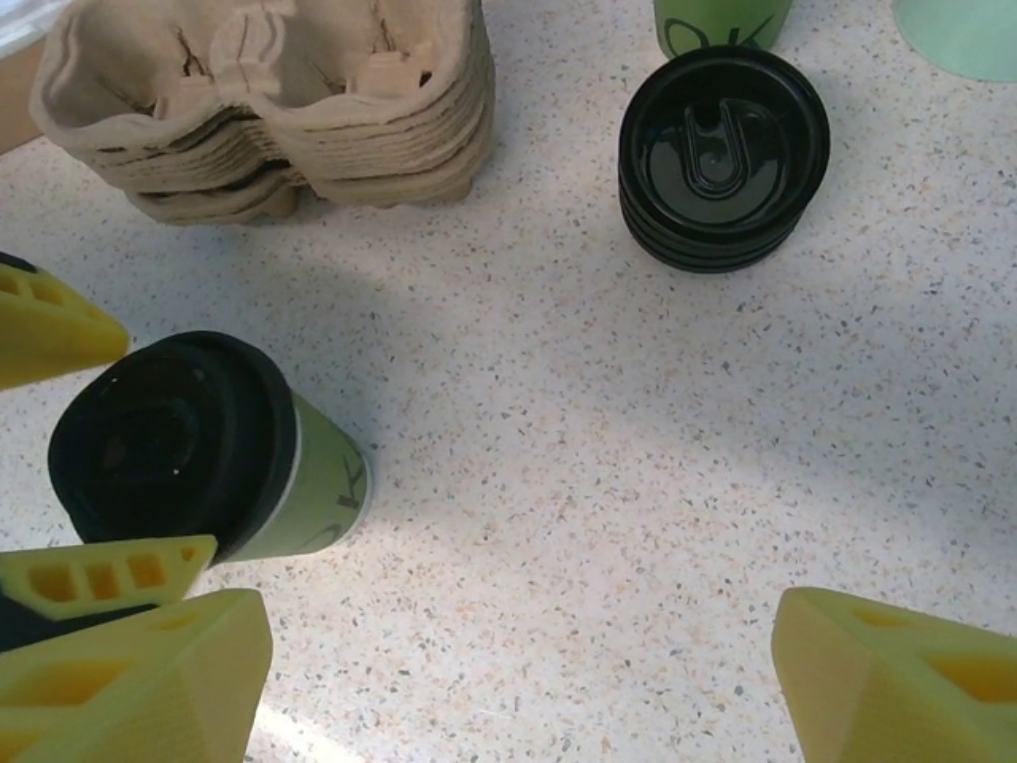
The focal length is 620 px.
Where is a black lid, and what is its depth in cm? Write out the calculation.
Pixel: (725, 131)
Edge pixels: (723, 46), (723, 271)
Size in pixels = 271 − 46 = 225 px
Real size ≈ 9.8 cm
Depth = focal length × real size ÷ size in pixels = 620 × 9.8 ÷ 225 = 27.0 cm
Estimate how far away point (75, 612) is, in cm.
14.2
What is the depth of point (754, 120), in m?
0.286
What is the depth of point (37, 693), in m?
0.068
